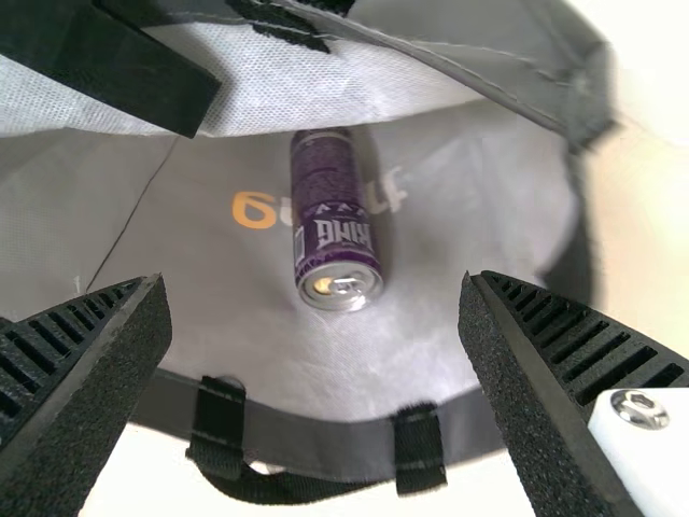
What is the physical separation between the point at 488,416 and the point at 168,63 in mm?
194

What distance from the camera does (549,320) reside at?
0.090 meters

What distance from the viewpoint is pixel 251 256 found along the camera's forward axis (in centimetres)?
31.0

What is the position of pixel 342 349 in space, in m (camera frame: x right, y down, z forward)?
(-0.002, 0.059, 0.274)

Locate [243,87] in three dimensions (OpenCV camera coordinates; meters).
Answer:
(-0.036, -0.060, 0.149)

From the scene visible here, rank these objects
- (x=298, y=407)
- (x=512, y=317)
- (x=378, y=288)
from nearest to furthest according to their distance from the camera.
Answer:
(x=512, y=317) < (x=298, y=407) < (x=378, y=288)

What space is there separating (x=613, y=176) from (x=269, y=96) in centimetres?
30.9

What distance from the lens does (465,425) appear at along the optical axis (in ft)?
0.680

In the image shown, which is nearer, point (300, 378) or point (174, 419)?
point (174, 419)

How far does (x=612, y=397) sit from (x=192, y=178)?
13.06 inches

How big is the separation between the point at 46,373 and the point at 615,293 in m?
0.338

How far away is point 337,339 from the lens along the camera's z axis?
0.914 ft

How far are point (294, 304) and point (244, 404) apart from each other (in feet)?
0.275

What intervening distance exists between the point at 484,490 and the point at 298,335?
0.514 ft

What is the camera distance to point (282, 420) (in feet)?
0.768

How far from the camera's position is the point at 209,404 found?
0.206 metres

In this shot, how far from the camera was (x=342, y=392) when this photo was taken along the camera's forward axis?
25.7cm

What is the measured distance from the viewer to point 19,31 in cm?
10.9

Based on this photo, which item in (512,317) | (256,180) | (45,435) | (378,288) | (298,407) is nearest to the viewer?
(45,435)

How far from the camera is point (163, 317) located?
0.111 metres

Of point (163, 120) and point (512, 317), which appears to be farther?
point (163, 120)

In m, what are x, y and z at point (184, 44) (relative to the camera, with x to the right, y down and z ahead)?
(-0.053, -0.071, 0.139)

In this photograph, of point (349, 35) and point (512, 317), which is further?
point (349, 35)
